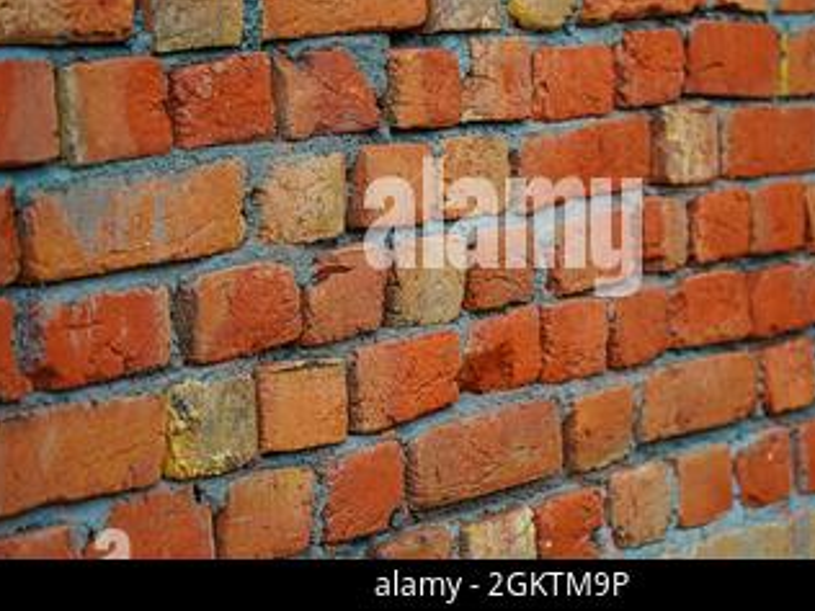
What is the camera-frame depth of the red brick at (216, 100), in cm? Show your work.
Opposite edges: (169, 100), (274, 100)
Physical span across the line of sight: about 12.2 cm
Span in pixels = 274 - 169 = 105 px
Focal length: about 1550 px
Distance from the camera = focal length * physical span / span in pixels = 1550 * 12.2 / 105 = 180.1 cm
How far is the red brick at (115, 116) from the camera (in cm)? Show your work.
Opposite edges: (60, 110), (167, 110)
Physical span across the line of sight: about 11.7 cm
Span in pixels = 167 - 60 = 107 px
Distance from the camera = focal length * physical span / span in pixels = 1550 * 11.7 / 107 = 169.5 cm
